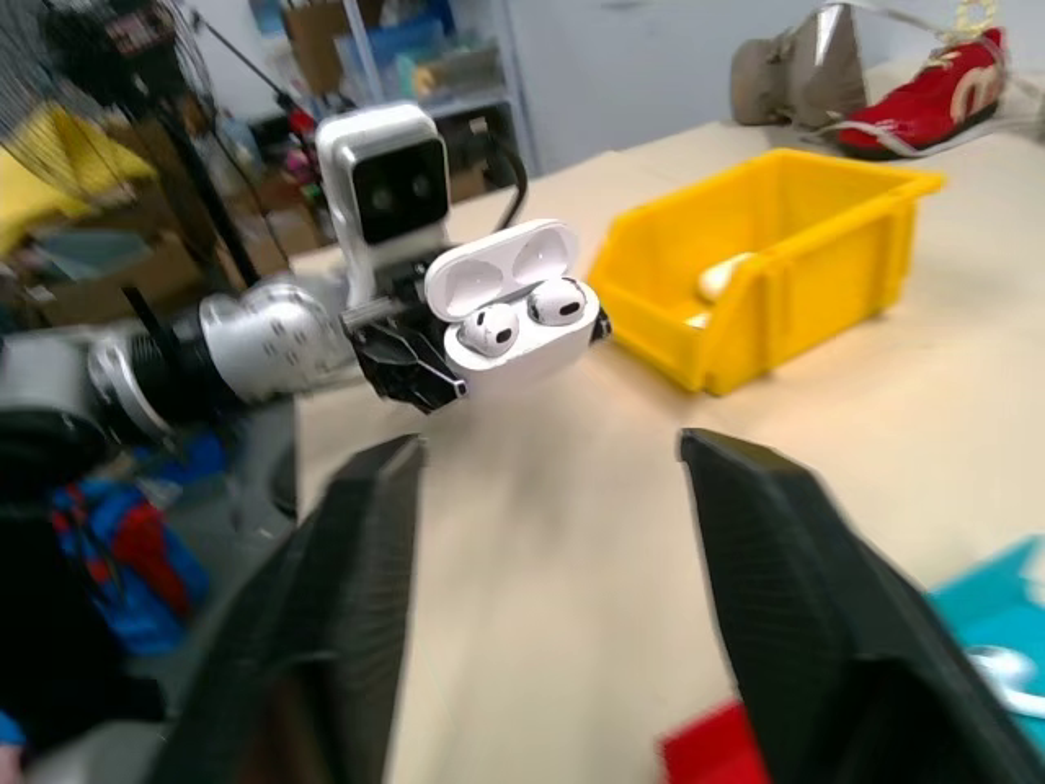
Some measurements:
### Do you know how wide the earbud seen at 487,334 is?
0.016 m.

### What's the camera's distance to the white case?
0.208 m.

### Distance of the earbud seen at 487,334 from the lens?
0.206 m.

### Straight-line distance, the earbud seen at 487,334 to the white case seen at 498,268?
0.022 m.

